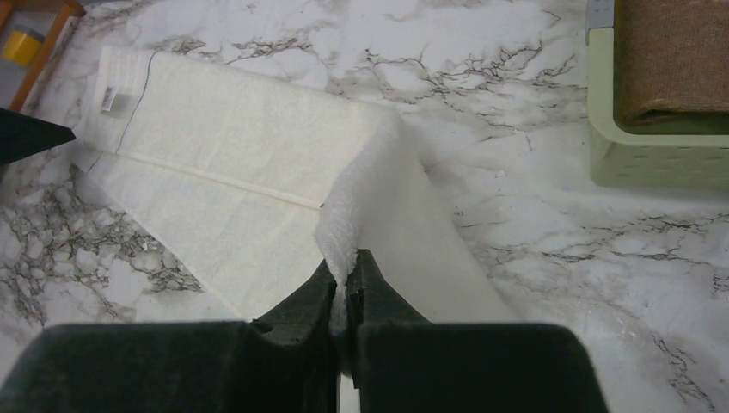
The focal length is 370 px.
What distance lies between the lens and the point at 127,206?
394mm

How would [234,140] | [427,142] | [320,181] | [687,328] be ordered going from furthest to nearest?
[234,140]
[320,181]
[427,142]
[687,328]

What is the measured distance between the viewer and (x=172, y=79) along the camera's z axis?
0.420m

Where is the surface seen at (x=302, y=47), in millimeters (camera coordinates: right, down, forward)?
(-65, -160, 369)

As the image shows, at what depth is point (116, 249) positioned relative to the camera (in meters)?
0.382

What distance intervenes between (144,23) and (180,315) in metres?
0.382

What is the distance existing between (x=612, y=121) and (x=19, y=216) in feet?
2.021

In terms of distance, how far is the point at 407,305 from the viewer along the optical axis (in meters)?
0.088

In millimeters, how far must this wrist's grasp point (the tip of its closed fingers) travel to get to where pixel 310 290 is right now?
52

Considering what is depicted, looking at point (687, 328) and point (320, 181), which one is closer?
point (687, 328)

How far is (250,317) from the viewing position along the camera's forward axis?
307mm

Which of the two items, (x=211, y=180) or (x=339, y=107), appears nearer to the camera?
(x=339, y=107)

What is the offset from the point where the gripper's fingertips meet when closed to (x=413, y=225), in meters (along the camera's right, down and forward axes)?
(0.036, -0.008, 0.081)

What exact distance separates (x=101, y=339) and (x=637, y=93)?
0.262 m

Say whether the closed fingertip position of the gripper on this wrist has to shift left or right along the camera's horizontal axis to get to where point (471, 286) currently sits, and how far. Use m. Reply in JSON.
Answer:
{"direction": "right", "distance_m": 0.074}

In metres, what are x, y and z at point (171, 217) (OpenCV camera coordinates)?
(-0.194, 0.008, 0.367)

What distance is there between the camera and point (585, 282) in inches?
9.15

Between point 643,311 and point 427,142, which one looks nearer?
point 643,311

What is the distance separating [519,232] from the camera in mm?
253

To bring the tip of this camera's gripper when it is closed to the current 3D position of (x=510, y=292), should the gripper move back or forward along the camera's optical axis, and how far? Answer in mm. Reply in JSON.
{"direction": "forward", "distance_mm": 97}

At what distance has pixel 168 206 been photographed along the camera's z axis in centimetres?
37.3

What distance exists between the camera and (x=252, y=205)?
337 mm

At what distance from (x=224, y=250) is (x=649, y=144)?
31.3cm

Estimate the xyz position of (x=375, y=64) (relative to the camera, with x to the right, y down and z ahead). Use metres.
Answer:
(0.007, -0.129, 0.333)

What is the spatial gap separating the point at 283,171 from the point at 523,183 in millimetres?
200

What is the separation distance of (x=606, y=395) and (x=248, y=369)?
253mm

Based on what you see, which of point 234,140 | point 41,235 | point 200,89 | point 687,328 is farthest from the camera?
point 41,235
